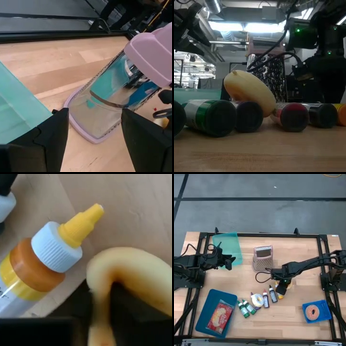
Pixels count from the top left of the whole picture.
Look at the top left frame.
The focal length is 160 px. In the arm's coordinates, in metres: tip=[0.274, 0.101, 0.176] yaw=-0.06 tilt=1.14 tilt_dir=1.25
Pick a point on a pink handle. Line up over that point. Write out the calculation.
Pink handle: at (161, 47)
Going straight down, the gripper lands at: (26, 171)
Error right in the picture ≈ 0.079 m
Error up in the picture ≈ 0.097 m
Picture right, in the arm's axes = (cos(yaw), sin(yaw)) = (cos(-0.06), sin(-0.06)) = (0.998, -0.060)
Picture up, in the arm's axes = (-sin(yaw), cos(yaw)) = (0.060, 0.998)
Move = error right * picture right + error up * picture up = 0.079 * (0.998, -0.060) + 0.097 * (0.060, 0.998) = (0.085, 0.092) m
New position = tip + move = (0.274, 0.101) + (0.085, 0.092) = (0.359, 0.193) m
Distance to move = sqrt(0.085^2 + 0.092^2) = 0.125 m
Lined up to begin with (within 0.02 m)? 0.125 >= 0.02, so no
